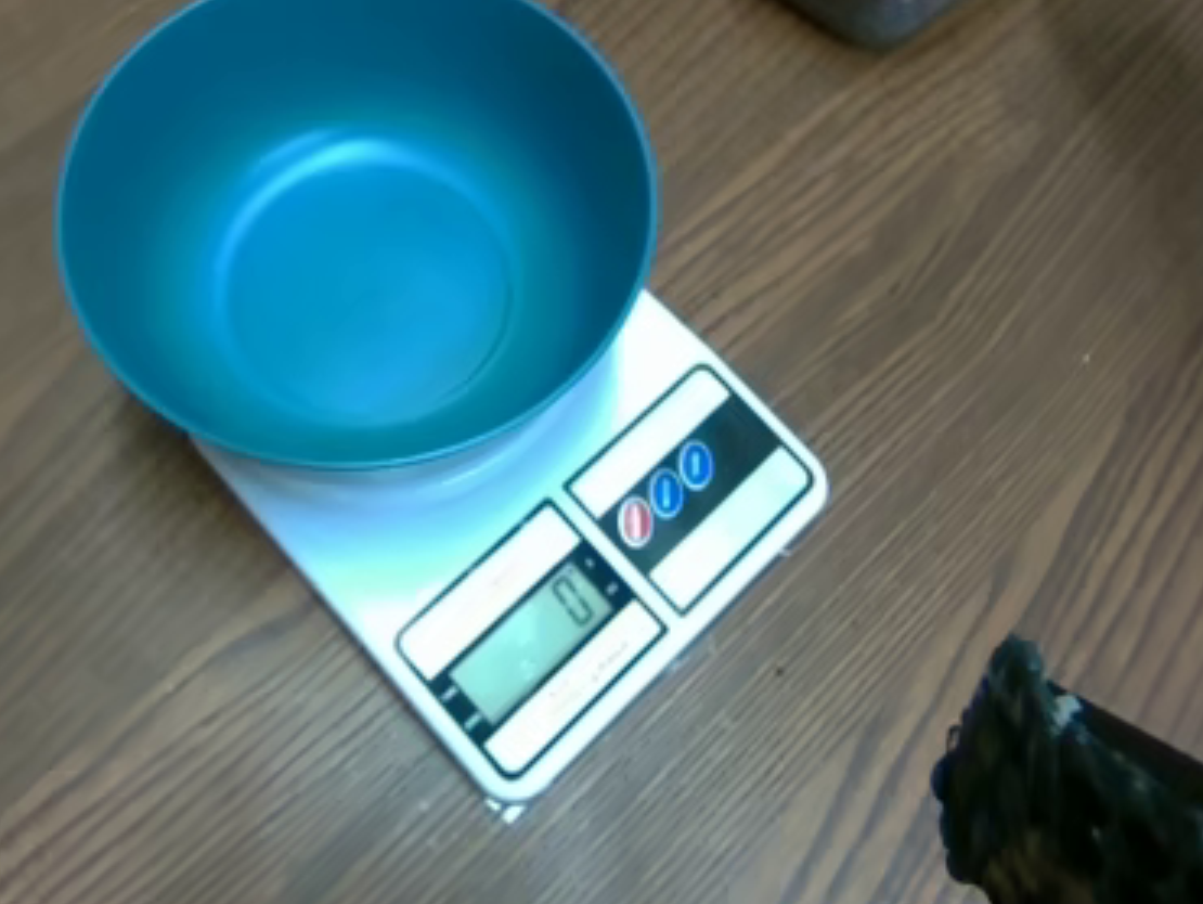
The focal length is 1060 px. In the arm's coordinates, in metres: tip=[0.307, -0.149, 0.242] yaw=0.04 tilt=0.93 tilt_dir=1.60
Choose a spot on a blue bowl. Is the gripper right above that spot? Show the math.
Blue bowl: pixel (356, 199)
Spot straight below the gripper: (454, 832)
Error right in the picture ~ -0.038 m
Error up in the picture ~ 0.198 m
Picture right, in the arm's axes = (cos(yaw), sin(yaw)) = (cos(0.04), sin(0.04)) = (0.999, 0.040)
Picture up, in the arm's axes = (-sin(yaw), cos(yaw)) = (-0.040, 0.999)
Move = error right * picture right + error up * picture up = -0.038 * (0.999, 0.040) + 0.198 * (-0.040, 0.999) = (-0.046, 0.196) m
New position = tip + move = (0.307, -0.149) + (-0.046, 0.196) = (0.261, 0.047) m
Length of the move = sqrt((-0.046)**2 + 0.196**2) = 0.201 m
Lined up (within 0.02 m)? 0.201 >= 0.02, so no
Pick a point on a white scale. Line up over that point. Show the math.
White scale: pixel (521, 567)
Spot straight below the gripper: (454, 832)
Error right in the picture ~ 0.019 m
Error up in the picture ~ 0.075 m
Picture right, in the arm's axes = (cos(yaw), sin(yaw)) = (cos(0.04), sin(0.04)) = (0.999, 0.040)
Picture up, in the arm's axes = (-sin(yaw), cos(yaw)) = (-0.040, 0.999)
Move = error right * picture right + error up * picture up = 0.019 * (0.999, 0.040) + 0.075 * (-0.040, 0.999) = (0.016, 0.076) m
New position = tip + move = (0.307, -0.149) + (0.016, 0.076) = (0.323, -0.073) m
Length of the move = sqrt(0.016**2 + 0.076**2) = 0.078 m
Lined up before the move (within 0.02 m)? 0.078 >= 0.02, so no
